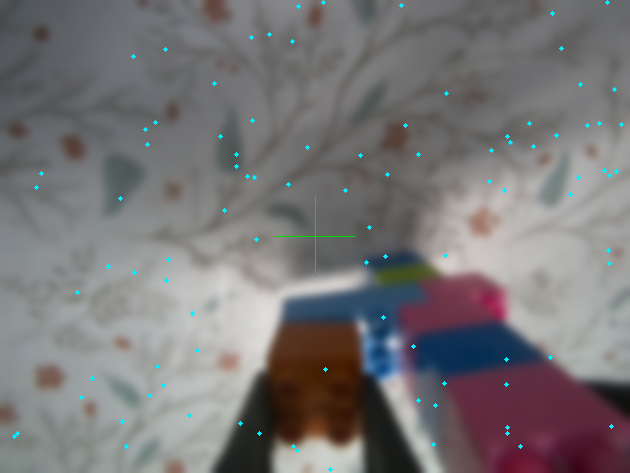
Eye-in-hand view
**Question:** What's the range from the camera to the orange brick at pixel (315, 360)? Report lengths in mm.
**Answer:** 84 mm.

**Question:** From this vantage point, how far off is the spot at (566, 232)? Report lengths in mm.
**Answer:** 163 mm.

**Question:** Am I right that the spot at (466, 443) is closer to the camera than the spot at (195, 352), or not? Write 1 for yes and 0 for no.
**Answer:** 1

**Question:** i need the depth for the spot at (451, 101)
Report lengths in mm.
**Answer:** 143 mm.

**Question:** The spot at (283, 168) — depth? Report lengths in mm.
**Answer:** 148 mm.

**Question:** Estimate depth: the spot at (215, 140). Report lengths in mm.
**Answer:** 143 mm.

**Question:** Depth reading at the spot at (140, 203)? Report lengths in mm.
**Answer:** 149 mm.

